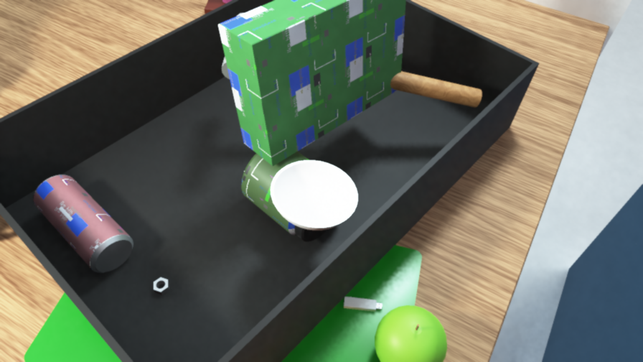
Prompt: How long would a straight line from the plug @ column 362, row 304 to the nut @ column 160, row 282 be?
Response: 9.1 in

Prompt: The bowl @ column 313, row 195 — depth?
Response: 21.6 in

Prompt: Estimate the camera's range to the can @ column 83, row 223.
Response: 21.8 in

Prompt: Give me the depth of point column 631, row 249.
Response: 39.8 in

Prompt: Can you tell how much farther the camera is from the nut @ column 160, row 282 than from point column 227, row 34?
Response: 3.2 in

